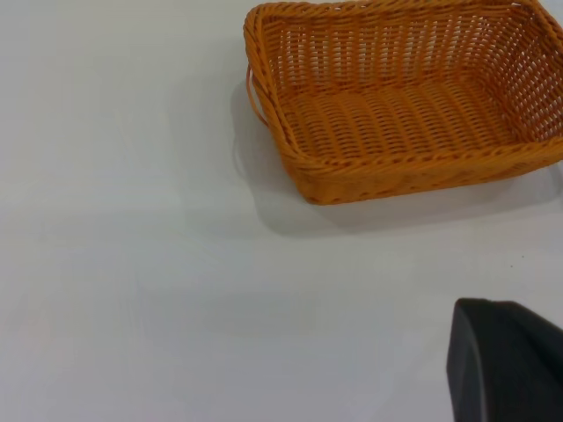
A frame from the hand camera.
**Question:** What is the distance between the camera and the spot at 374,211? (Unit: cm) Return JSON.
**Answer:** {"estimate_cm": 49}

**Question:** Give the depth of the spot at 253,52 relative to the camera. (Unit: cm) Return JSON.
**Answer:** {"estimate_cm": 46}

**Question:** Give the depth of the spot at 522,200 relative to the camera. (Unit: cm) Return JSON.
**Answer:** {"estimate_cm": 51}

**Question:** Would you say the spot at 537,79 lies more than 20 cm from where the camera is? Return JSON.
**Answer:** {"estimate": true}

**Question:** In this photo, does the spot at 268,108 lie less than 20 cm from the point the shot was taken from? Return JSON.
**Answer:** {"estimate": false}

